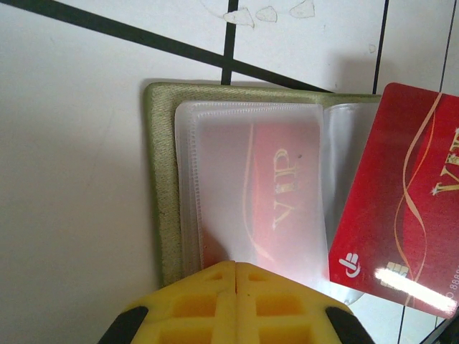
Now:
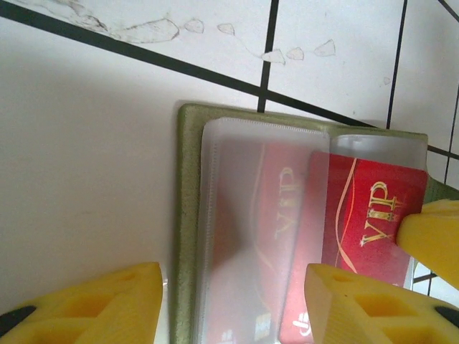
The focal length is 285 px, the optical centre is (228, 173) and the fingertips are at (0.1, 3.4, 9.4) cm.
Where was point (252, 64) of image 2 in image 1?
[213, 27]
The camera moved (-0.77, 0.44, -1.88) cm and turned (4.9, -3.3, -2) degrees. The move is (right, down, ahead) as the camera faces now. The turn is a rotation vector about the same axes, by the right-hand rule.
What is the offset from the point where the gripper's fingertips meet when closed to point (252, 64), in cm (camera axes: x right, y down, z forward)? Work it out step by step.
Match in image 1: (213, 27)
Lens distortion: small
Corrected for the turn = (213, 27) rotated by (-4.9, 3.3, 2) degrees = (234, 57)
Shift in x = 234 − 252 = -18 px
Pixels from centre = 234 − 228 = 6 px
Depth = (focal length × move right − pixels from centre × move ahead) ÷ shift = (285 × (-0.77) − 6 × (-1.88)) ÷ (-18) = (-219.45 − (-11.28)) ÷ (-18) = -208.17 ÷ (-18) = 11.6 cm
Right of the camera = (x − centre x) × depth ÷ focal length = (252 − 228) × 11.6 ÷ 285 = 1.0 cm
Down from the camera = (y − centre y) × depth ÷ focal length = (64 − 173) × 11.6 ÷ 285 = -4.4 cm
From the fingertips = (right, down, depth) − fingertips = (1.0, -4.4, 11.6) − (0.1, 3.4, 9.4) = (0.9, -7.8, 2.2) cm
Is that point where the fingertips would close? no
